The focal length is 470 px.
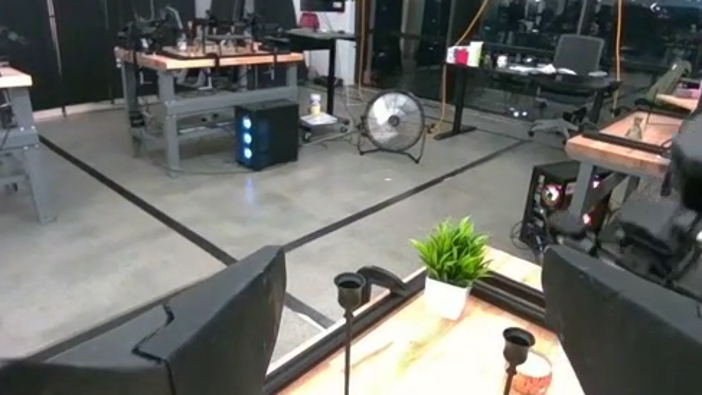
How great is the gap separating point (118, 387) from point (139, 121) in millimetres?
4395

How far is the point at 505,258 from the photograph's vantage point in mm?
989

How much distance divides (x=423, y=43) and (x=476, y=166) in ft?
5.522

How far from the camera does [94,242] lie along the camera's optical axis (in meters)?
2.587

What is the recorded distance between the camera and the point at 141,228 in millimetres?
2786

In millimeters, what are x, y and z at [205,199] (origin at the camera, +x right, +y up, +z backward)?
(-979, -13, -3209)

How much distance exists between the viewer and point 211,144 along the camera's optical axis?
170.18 inches

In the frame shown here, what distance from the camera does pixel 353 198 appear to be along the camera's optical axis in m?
3.405

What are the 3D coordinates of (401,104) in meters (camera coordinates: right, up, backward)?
(0.445, 0.814, -4.061)

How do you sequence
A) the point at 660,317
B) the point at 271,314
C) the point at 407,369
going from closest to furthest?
the point at 660,317 < the point at 271,314 < the point at 407,369

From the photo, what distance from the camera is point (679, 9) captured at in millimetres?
3771

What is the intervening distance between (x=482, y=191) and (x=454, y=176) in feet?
1.114

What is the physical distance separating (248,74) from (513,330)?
362.1cm

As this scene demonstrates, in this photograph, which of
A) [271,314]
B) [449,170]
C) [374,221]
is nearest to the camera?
[271,314]

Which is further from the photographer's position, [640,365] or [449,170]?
[449,170]

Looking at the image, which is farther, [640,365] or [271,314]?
[271,314]

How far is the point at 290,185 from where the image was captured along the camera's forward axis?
11.709 feet

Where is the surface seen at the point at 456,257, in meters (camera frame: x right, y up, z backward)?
(0.188, -0.106, -0.824)

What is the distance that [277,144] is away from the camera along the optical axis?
3849mm

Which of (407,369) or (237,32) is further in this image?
(237,32)

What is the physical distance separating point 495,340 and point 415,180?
3088 millimetres

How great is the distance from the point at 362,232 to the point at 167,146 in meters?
1.651

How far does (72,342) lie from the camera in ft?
6.145
